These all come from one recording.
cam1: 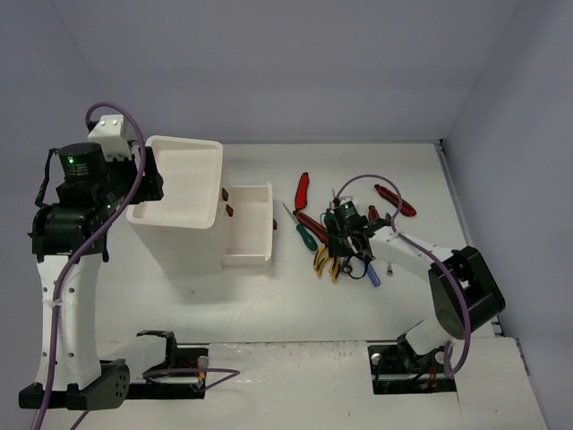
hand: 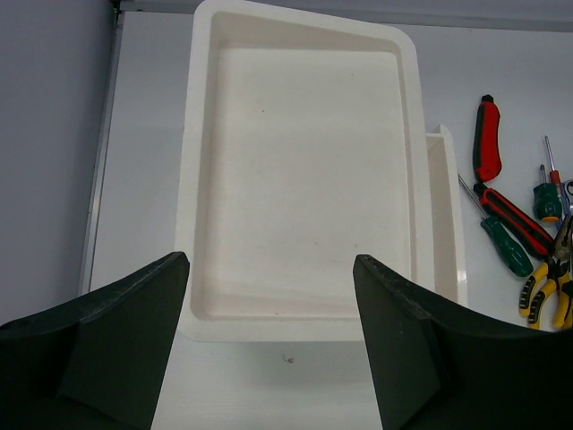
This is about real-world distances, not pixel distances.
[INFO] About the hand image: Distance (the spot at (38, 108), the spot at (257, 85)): 311 mm.
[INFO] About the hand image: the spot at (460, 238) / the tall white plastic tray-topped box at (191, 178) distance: 439 mm.
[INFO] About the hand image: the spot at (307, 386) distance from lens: 478 mm.
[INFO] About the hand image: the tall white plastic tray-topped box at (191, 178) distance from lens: 250 mm.
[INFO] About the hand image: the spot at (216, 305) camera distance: 259 mm.
